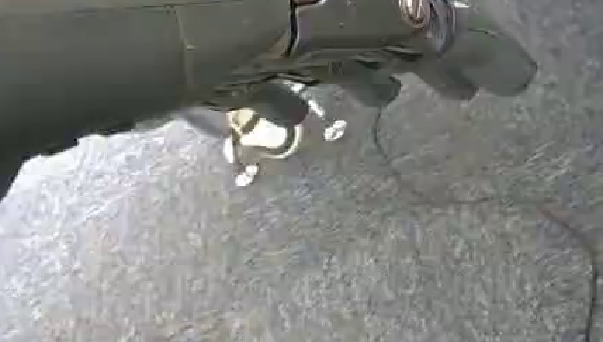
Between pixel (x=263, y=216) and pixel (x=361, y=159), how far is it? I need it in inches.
8.3 in
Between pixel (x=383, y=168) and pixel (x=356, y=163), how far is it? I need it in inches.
2.4 in
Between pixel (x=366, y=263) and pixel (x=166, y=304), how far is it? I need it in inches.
15.9 in
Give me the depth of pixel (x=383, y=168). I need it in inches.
41.2 in
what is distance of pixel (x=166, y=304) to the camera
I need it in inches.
43.6 in
